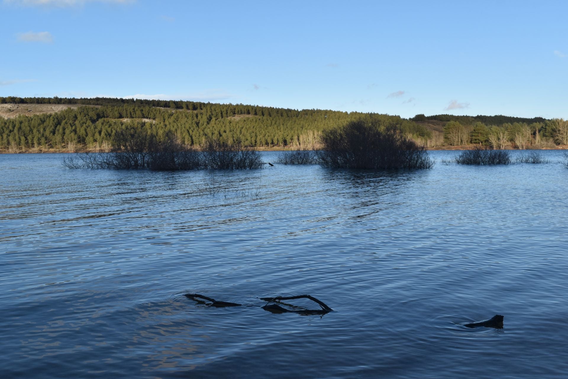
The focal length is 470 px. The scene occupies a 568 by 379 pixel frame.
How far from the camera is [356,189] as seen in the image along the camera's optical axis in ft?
116

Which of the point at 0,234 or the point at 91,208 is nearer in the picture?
the point at 0,234

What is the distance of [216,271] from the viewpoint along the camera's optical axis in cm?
1191

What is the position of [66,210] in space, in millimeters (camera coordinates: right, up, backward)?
(-11019, -1088, -23844)

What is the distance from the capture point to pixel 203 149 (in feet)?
222

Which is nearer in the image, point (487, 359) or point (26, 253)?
point (487, 359)

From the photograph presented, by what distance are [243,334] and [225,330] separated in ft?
1.24

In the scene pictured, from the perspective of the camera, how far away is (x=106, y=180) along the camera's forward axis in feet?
149

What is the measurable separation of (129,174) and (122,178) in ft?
23.1

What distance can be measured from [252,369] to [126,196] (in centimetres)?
2625

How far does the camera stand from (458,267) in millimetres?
12258

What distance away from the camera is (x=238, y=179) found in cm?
4769

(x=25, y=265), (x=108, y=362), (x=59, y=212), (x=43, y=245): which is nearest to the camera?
(x=108, y=362)

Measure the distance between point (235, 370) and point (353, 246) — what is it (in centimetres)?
905

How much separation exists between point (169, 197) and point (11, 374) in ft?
79.9

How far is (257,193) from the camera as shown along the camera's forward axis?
3316 centimetres

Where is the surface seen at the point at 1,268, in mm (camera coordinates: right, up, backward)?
(-7405, -2055, -12305)

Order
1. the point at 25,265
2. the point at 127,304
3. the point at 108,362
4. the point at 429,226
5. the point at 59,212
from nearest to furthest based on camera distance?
1. the point at 108,362
2. the point at 127,304
3. the point at 25,265
4. the point at 429,226
5. the point at 59,212

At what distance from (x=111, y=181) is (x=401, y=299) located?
39.5 m

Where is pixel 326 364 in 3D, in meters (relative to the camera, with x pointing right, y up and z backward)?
(0.60, -2.48, -6.65)

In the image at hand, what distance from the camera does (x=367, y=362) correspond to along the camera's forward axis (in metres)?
6.76

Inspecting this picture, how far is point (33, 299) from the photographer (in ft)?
31.8
